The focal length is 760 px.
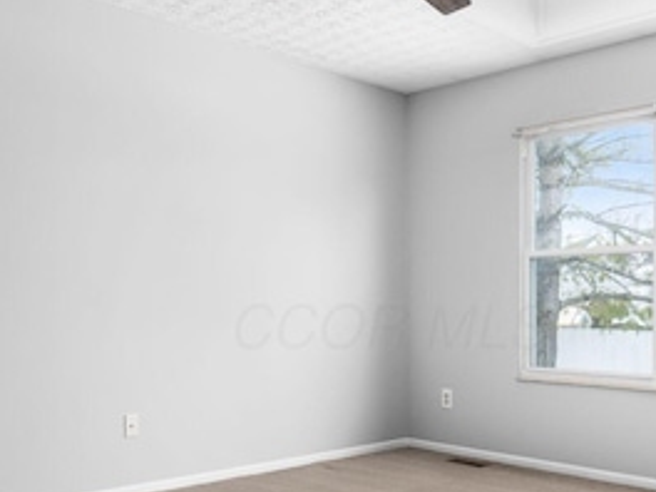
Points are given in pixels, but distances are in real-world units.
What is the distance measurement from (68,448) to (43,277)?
2.79 feet

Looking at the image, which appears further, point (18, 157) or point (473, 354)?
point (473, 354)

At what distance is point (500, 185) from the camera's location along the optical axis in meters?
4.93

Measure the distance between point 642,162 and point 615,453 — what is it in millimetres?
1670

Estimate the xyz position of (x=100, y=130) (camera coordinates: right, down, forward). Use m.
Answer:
(-1.14, -0.57, 4.04)

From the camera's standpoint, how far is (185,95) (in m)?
4.37

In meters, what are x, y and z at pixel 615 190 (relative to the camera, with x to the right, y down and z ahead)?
(1.70, -0.32, 4.39)

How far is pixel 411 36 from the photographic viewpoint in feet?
14.2

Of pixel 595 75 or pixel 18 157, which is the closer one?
pixel 18 157

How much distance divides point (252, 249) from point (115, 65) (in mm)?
1234

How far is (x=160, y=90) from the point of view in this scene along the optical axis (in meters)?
4.27

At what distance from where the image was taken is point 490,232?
4.95 metres

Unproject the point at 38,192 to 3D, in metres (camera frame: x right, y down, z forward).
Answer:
(-1.37, -0.24, 3.81)

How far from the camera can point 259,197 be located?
15.3 feet

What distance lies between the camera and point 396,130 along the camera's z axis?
549 centimetres

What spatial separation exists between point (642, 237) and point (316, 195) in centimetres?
202

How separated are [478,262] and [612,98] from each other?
1.32m

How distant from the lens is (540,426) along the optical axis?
451 centimetres

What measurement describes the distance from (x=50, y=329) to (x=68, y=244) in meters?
0.43

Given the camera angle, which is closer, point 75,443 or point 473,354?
point 75,443

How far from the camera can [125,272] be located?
13.4 feet
